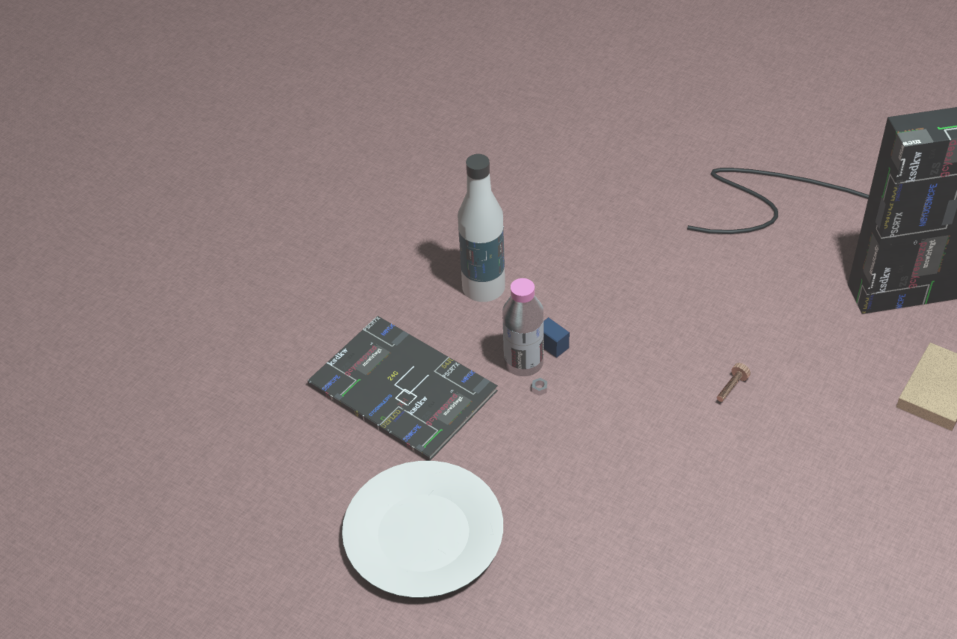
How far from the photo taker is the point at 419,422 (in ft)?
5.78

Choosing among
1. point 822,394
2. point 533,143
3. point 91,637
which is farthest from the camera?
point 533,143

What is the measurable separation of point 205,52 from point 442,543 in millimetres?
1057

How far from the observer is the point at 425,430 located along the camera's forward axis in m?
1.75

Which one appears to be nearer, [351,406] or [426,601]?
[426,601]

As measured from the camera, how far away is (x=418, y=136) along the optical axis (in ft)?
7.04

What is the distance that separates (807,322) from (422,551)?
24.35 inches

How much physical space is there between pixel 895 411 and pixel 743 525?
0.27 m

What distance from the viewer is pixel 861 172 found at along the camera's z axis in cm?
205.6

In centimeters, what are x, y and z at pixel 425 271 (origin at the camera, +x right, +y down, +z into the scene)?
(-7.5, -6.8, 195.3)

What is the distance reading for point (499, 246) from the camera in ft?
6.06

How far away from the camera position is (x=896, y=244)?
1775 millimetres

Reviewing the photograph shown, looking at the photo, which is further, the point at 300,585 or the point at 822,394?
the point at 822,394

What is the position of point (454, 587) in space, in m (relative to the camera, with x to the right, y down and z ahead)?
(-0.027, 0.308, 1.592)

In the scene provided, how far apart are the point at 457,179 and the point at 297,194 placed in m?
0.24

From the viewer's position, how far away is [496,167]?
2.09m

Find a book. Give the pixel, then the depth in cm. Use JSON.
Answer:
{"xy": [403, 387], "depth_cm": 180.0}

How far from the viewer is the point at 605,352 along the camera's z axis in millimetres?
1842
